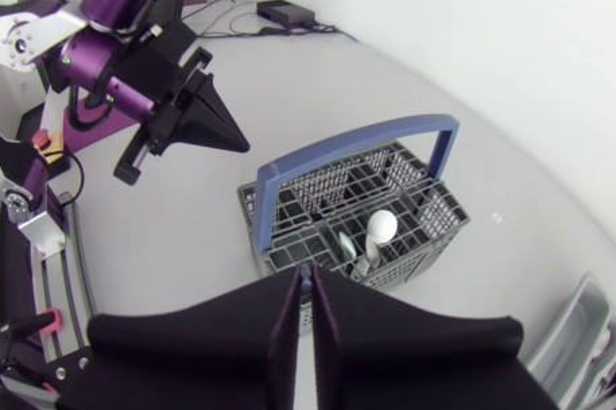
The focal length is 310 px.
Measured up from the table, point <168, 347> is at 31.8 cm.
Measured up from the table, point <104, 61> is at 27.4 cm.
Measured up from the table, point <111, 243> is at 0.0 cm.
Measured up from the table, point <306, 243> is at 11.9 cm.
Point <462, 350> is 32.0 cm above the table.
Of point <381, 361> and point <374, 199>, point <381, 361> is higher.
